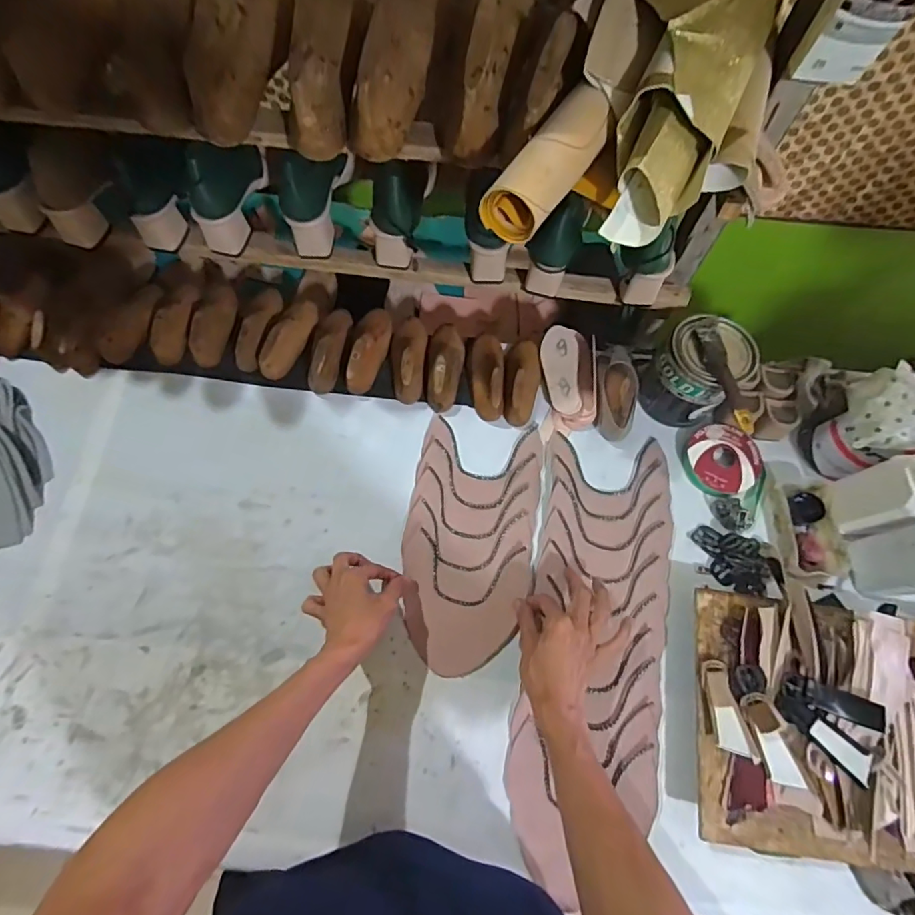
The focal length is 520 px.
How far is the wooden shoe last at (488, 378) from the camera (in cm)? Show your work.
Edge pixels: (486, 333), (486, 421)
Physical size ≈ 12.4 cm
Size in the image = 421 - 333 = 88 px
Distance = focal length · physical size / size in the image = 520 · 12.4 / 88 = 73.3 cm
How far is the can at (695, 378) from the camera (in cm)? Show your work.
Edge pixels: (640, 373), (760, 373)
Physical size ≈ 16.0 cm
Size in the image = 760 - 640 = 120 px
Distance = focal length · physical size / size in the image = 520 · 16.0 / 120 = 69.3 cm
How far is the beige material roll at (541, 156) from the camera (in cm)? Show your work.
Edge pixels: (606, 98), (493, 232)
Physical size ≈ 14.5 cm
Size in the image = √((606 - 493)² + (232 - 98)²) = 175 px
Distance = focal length · physical size / size in the image = 520 · 14.5 / 175 = 43.1 cm
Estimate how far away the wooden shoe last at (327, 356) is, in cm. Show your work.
Edge pixels: (340, 308), (317, 394)
Physical size ≈ 12.8 cm
Size in the image = √((340 - 317)² + (394 - 308)²) = 89 px
Distance = focal length · physical size / size in the image = 520 · 12.8 / 89 = 74.8 cm
